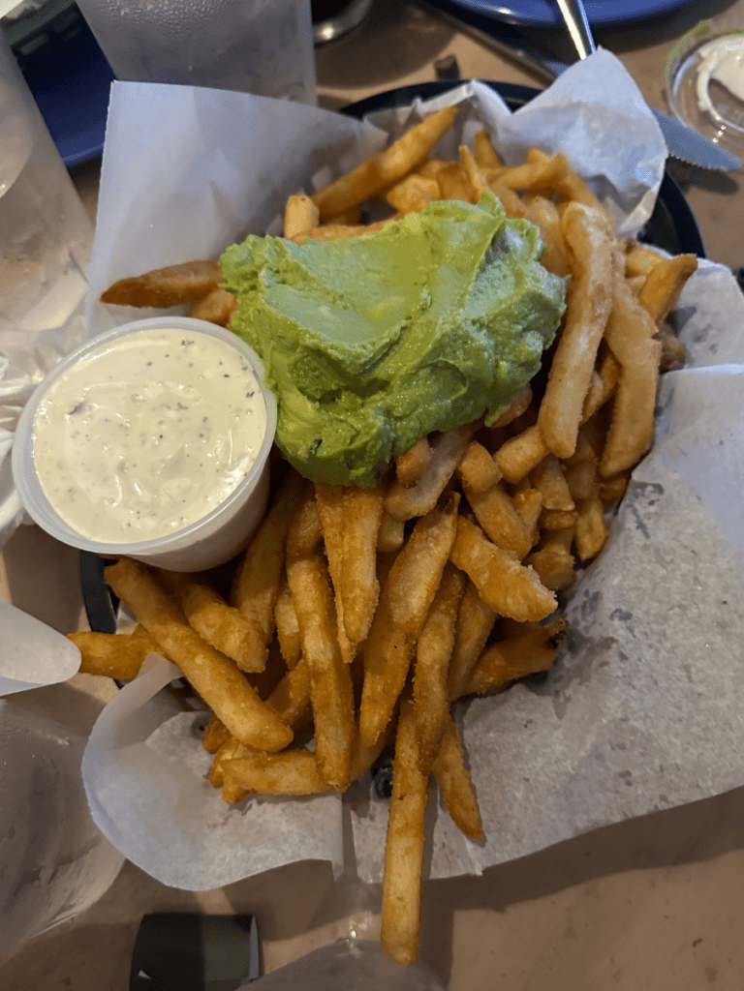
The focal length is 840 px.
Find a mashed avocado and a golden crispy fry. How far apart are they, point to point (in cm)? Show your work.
Mashed avocado: at (393, 332), depth ~ 21.5 cm
Golden crispy fry: at (404, 848), depth ~ 21.9 cm
Gap across the image ~ 13.3 cm
Depth gap = 21.9 - 21.5 = 0.4 cm
Straight-line distance = sqrt(gap across the image**2 + depth gap**2) = sqrt(13.3**2 + 0.4**2) = 13.3 cm
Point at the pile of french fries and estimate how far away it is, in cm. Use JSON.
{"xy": [417, 536], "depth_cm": 22.7}
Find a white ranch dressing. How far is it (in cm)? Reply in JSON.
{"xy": [149, 435], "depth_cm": 22.9}
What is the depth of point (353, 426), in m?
0.217
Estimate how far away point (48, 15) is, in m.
0.333
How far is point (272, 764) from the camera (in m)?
0.226
